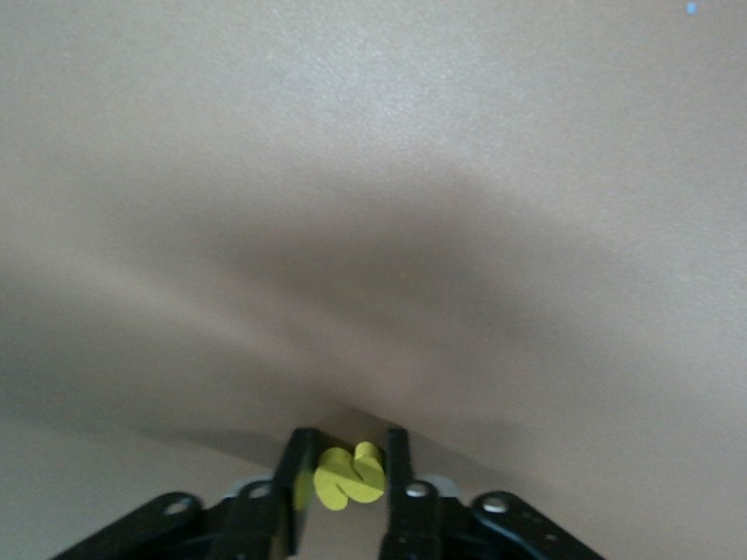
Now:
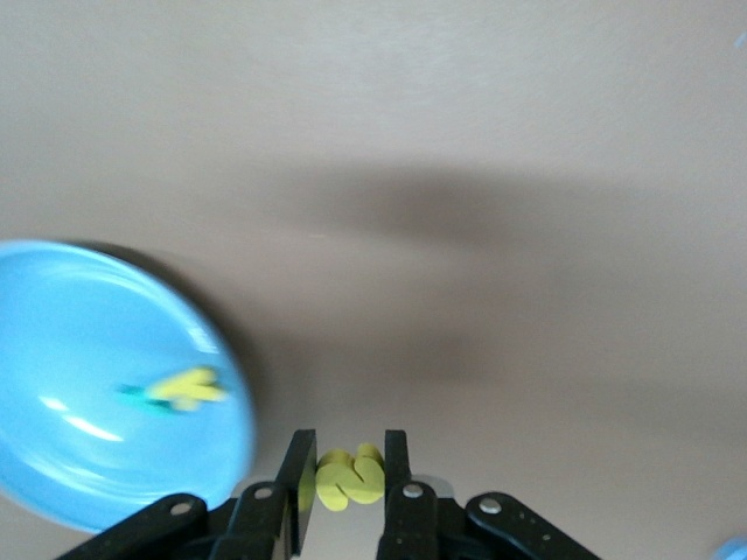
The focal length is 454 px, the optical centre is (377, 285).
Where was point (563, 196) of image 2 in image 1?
[373, 167]
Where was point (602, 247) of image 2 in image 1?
[413, 272]
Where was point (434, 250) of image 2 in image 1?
[146, 186]
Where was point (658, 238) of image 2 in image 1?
[497, 285]
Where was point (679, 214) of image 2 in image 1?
[535, 257]
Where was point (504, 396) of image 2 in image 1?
[213, 463]
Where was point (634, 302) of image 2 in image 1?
[438, 374]
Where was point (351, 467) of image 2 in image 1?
moved
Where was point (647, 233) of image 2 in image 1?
[482, 272]
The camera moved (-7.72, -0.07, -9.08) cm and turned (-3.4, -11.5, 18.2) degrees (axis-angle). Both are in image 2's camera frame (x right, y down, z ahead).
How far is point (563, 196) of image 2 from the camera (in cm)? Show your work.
Match in image 1: (373, 167)
Lens distortion: small
Without the rotation = (373, 167) rotated by (3.4, 11.5, -18.2) degrees = (422, 130)
Shift in x = 422 - 563 = -141 px
Pixels from centre = 422 - 377 = 45 px
Depth = (focal length * move right - pixels from centre * move ahead) / shift = (454 * (-7.72) - 45 * (-9.08)) / (-141) = (-3504.88 - (-408.6)) / (-141) = -3096.28 / (-141) = 22.0 cm
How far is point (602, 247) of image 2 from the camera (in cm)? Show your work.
Match in image 1: (413, 272)
Lens distortion: small
Without the rotation = (413, 272) rotated by (3.4, 11.5, -18.2) degrees = (496, 219)
Shift in x = 496 - 602 = -106 px
Pixels from centre = 496 - 377 = 119 px
Depth = (focal length * move right - pixels from centre * move ahead) / shift = (454 * (-7.72) - 119 * (-9.08)) / (-106) = (-3504.88 - (-1080.52)) / (-106) = -2424.36 / (-106) = 22.9 cm
